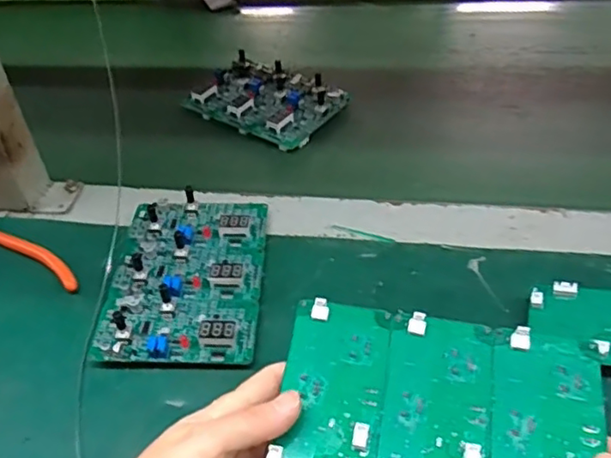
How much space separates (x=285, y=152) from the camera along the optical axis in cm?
54.7

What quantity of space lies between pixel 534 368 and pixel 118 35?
63.1 centimetres

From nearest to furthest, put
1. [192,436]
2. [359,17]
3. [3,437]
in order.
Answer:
1. [192,436]
2. [3,437]
3. [359,17]

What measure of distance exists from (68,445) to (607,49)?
2.032 ft

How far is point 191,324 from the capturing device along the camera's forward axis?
1.290ft

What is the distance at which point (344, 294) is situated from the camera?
0.41 metres

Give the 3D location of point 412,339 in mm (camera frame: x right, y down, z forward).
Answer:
(54, 55, 308)

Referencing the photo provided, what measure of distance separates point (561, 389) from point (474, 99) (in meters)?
0.36

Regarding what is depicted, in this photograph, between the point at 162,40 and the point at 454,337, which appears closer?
the point at 454,337

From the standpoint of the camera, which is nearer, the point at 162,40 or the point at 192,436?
the point at 192,436

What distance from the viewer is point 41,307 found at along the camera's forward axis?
0.42 meters

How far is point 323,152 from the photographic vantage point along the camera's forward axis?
546 millimetres

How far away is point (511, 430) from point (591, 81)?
443 mm

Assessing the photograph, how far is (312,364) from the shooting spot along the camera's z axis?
0.996 feet

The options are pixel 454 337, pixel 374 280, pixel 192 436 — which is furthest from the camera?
pixel 374 280

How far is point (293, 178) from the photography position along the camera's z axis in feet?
1.72

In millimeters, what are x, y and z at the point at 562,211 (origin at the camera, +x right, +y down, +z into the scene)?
(192, -13, 465)

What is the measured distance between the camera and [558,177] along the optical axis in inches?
20.33

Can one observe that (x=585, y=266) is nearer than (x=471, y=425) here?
No

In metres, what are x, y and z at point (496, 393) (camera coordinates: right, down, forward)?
(0.090, 0.078, 0.293)

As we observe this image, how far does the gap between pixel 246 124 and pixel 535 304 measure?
31.1cm

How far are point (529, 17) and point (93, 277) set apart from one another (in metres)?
0.56

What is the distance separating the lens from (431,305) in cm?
40.5
